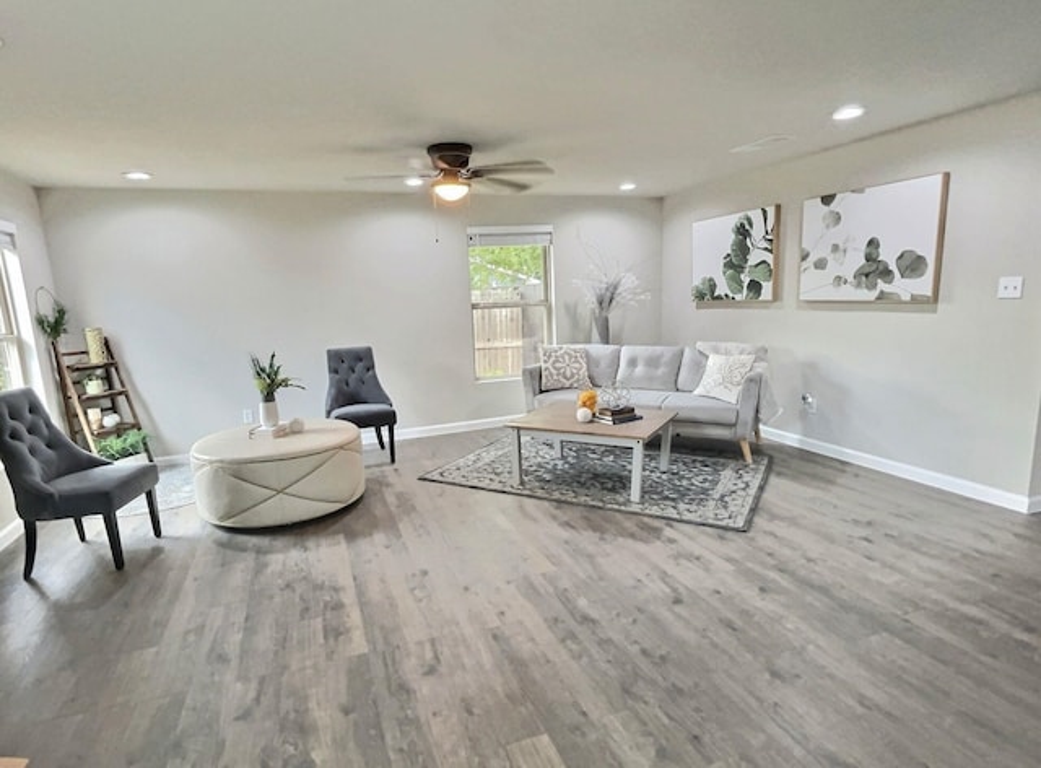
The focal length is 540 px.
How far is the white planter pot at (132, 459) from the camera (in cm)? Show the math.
Endpoints: (117, 462), (147, 457)
True size: about 24.6 cm
Size in the image = sqrt((147 - 117)^2 + (462 - 457)^2) = 30 px
Distance from the camera = focal length * true size / size in the image = 540 * 24.6 / 30 = 442.8 cm
